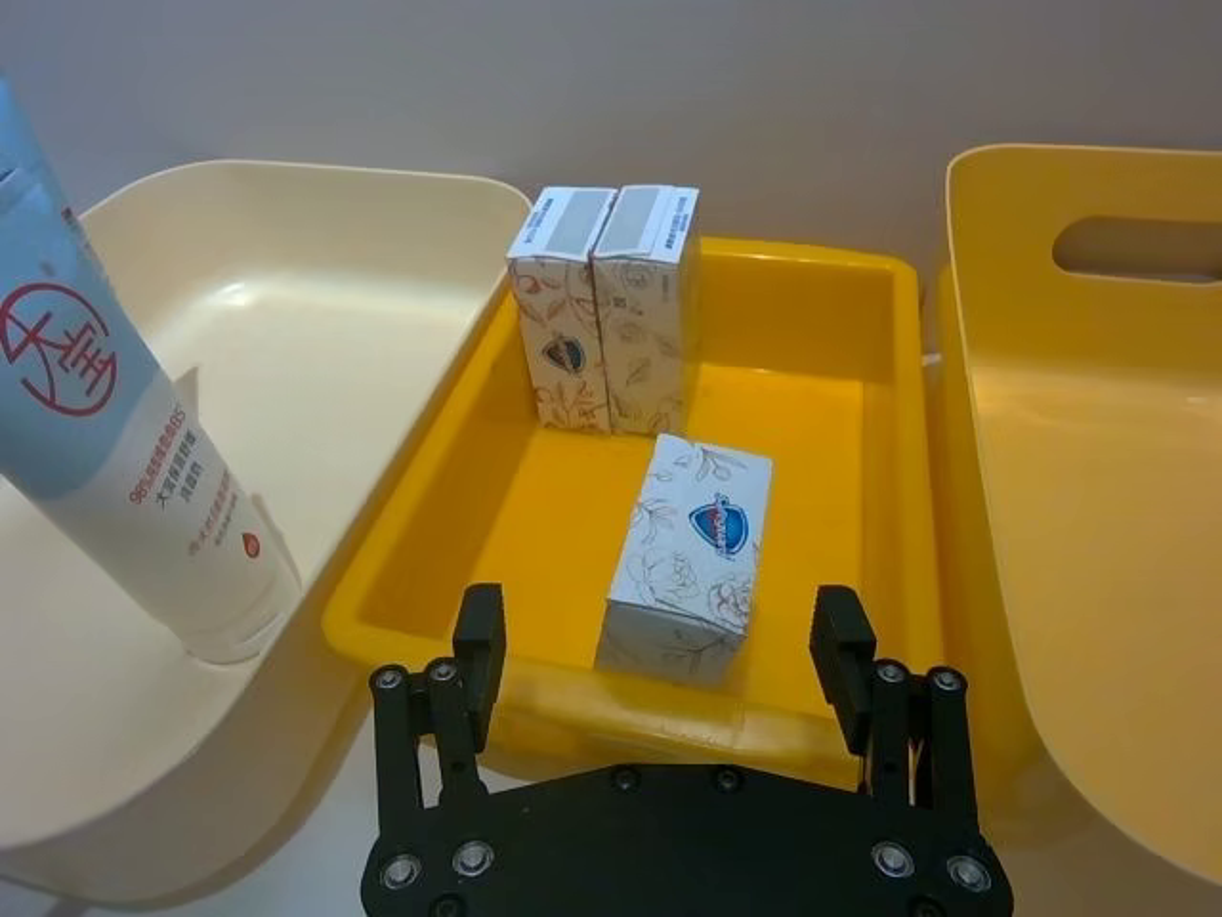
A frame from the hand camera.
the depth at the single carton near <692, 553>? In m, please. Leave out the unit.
0.194
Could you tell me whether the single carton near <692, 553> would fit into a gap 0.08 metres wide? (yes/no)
Yes.
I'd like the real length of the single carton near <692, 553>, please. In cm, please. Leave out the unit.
6.7
